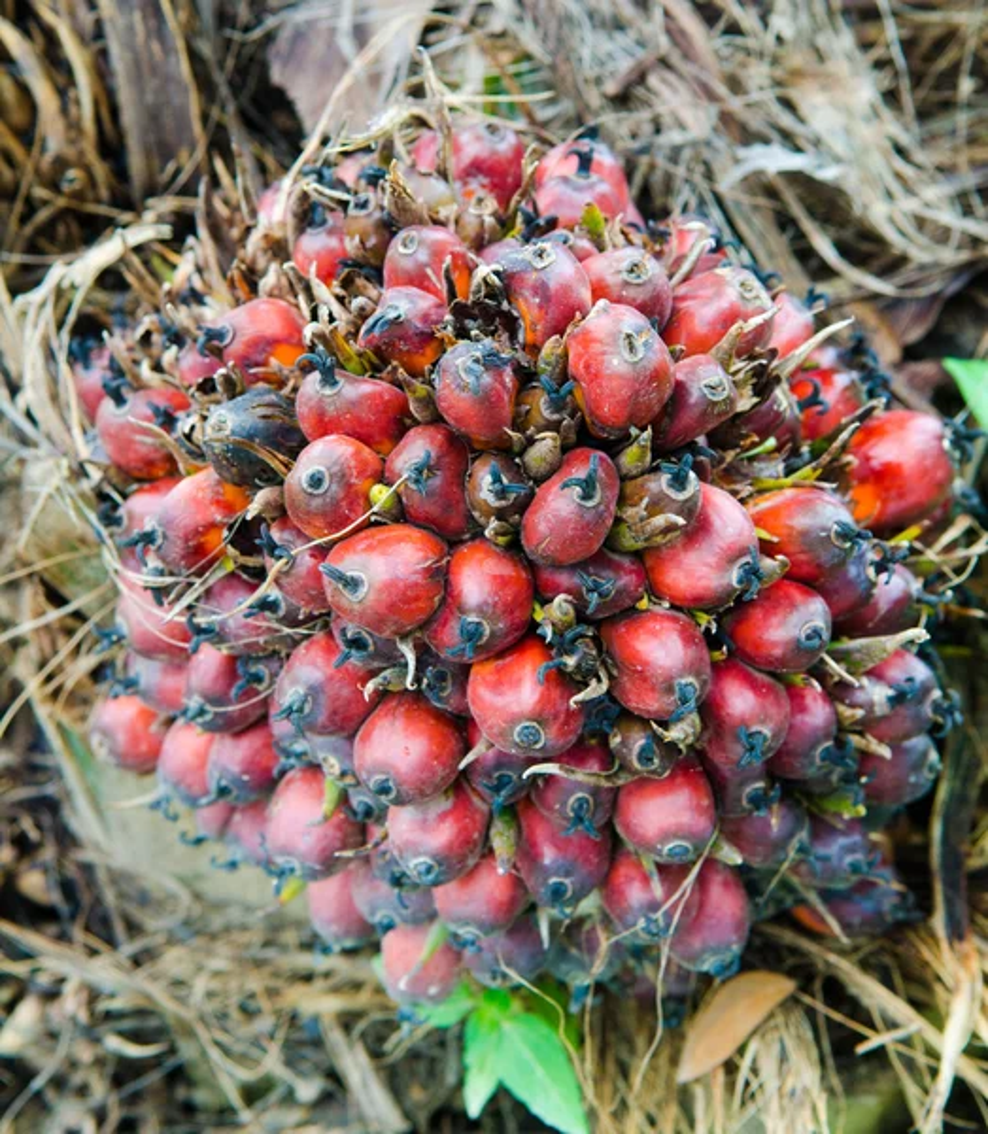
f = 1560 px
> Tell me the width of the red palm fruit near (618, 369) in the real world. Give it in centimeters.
approximately 3 cm
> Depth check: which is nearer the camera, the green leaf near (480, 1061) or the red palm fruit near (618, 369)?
the red palm fruit
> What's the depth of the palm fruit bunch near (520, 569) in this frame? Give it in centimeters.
approximately 45 cm
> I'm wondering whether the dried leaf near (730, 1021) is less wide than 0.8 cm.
no
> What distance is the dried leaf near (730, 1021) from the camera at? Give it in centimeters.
approximately 56 cm
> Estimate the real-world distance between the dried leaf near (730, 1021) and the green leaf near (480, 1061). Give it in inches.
approximately 4 in
